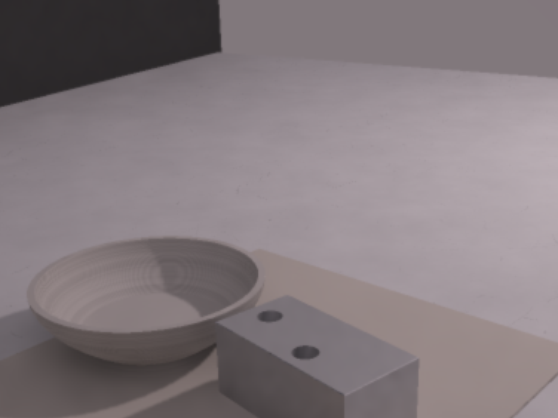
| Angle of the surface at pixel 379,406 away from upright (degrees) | 0° |
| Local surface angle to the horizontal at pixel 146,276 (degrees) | 46° |
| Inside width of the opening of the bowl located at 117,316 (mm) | 141 mm |
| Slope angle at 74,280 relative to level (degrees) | 56° |
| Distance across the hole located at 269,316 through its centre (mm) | 15 mm |
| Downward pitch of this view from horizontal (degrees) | 19° |
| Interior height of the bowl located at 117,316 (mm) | 33 mm |
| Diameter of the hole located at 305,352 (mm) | 15 mm |
